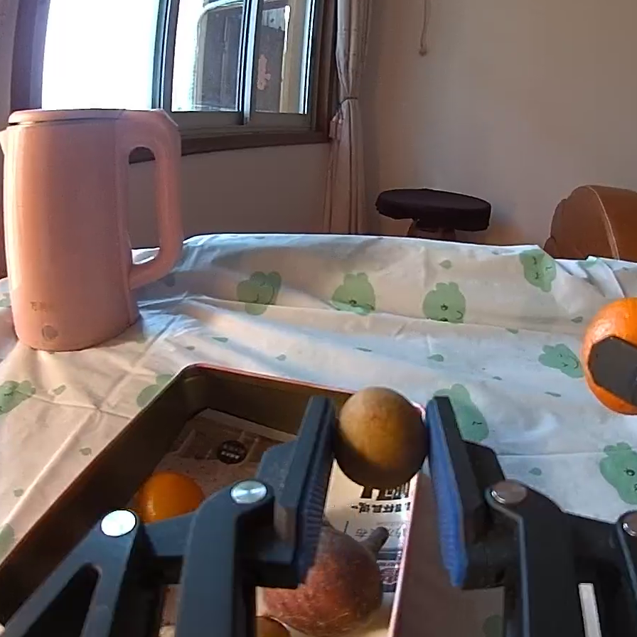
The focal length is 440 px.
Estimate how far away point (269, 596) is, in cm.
13.1
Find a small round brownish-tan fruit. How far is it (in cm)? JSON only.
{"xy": [382, 441], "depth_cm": 10.4}
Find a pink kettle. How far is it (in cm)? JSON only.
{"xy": [73, 277], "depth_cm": 31.4}
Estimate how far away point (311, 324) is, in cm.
39.9
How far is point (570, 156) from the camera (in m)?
2.266
